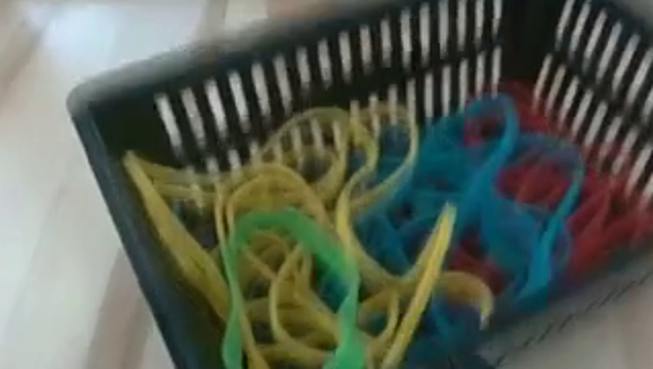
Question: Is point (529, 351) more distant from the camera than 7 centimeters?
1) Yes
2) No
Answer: 1)

